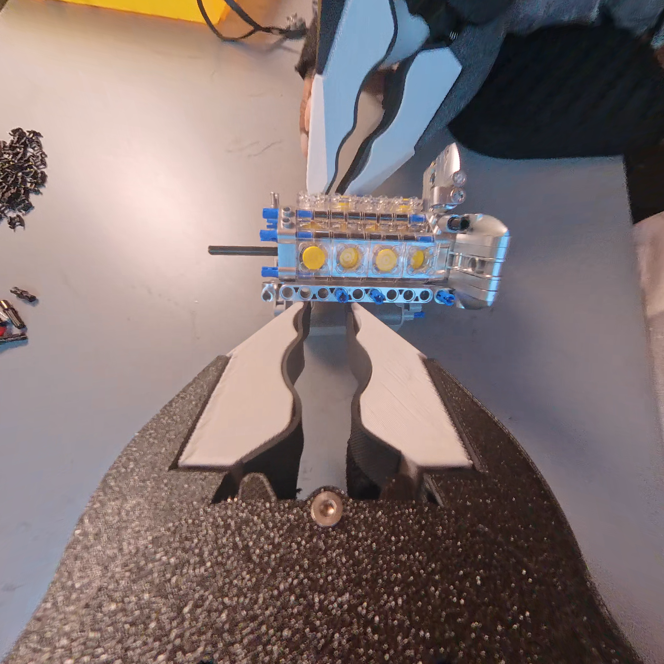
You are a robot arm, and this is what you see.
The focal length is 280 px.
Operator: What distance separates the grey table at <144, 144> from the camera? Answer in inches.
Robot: approx. 9.1 inches
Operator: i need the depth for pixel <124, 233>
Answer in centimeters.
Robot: approx. 20.9 centimeters
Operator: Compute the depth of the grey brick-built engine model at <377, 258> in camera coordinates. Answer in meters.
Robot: approx. 0.135 meters
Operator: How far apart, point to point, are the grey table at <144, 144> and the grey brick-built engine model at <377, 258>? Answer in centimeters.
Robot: approx. 23.6 centimeters
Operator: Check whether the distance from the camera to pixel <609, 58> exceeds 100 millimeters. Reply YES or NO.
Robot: YES
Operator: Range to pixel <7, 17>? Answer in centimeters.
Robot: approx. 26.9 centimeters
